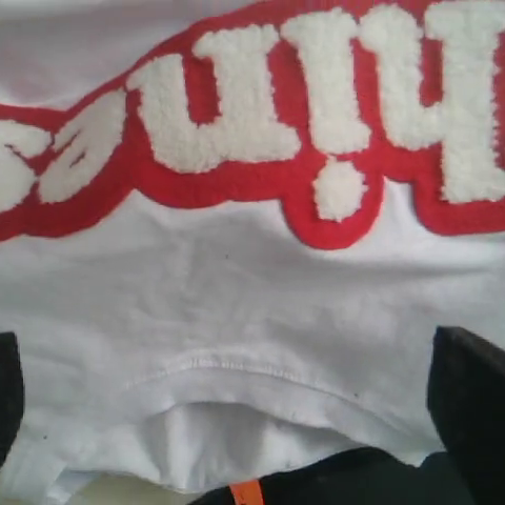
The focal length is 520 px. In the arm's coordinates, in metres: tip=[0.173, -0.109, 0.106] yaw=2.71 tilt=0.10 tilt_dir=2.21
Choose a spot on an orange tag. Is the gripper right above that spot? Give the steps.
Orange tag: at (249, 489)
Where the gripper would land: (210, 256)
Gap right in the image ≈ 0.021 m
Gap up in the image ≈ -0.143 m
Image right, in the arm's axes = (cos(yaw), sin(yaw)) = (cos(2.71), sin(2.71)) = (-0.908, 0.418)
Image up, in the arm's axes = (-sin(yaw), cos(yaw)) = (-0.418, -0.908)
Move = gap right × image right + gap up × image up = 0.021 × (-0.908, 0.418) + (-0.143) × (-0.418, -0.908) = (0.041, 0.139) m
Goal = tip + move = (0.173, -0.109) + (0.041, 0.139) = (0.214, 0.030) m
Distance to move = √(0.041² + 0.139²) = 0.145 m
Lined up (within 0.02 m)? 0.145 ≥ 0.02, so no
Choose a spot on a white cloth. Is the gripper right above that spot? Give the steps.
White cloth: at (205, 351)
Where the gripper would land: (210, 256)
Gap right in the image ≈ -0.001 m
Gap up in the image ≈ -0.048 m
Image right, in the arm's axes = (cos(yaw), sin(yaw)) = (cos(2.71), sin(2.71)) = (-0.908, 0.418)
Image up, in the arm's axes = (-sin(yaw), cos(yaw)) = (-0.418, -0.908)
Move = gap right × image right + gap up × image up = -0.001 × (-0.908, 0.418) + (-0.048) × (-0.418, -0.908) = (0.021, 0.043) m
Goal = tip + move = (0.173, -0.109) + (0.021, 0.043) = (0.194, -0.066) m
Distance to move = √(0.021² + 0.043²) = 0.048 m
Lined up (within 0.02 m)? 0.048 ≥ 0.02, so no
